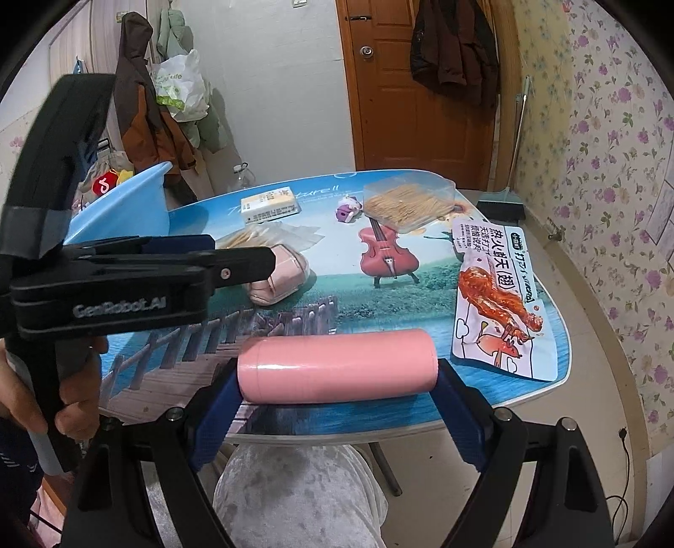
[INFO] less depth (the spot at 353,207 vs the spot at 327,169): spot at 353,207
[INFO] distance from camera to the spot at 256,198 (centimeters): 27.9
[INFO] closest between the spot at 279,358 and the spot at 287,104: spot at 279,358
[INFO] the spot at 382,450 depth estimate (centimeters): 55.0
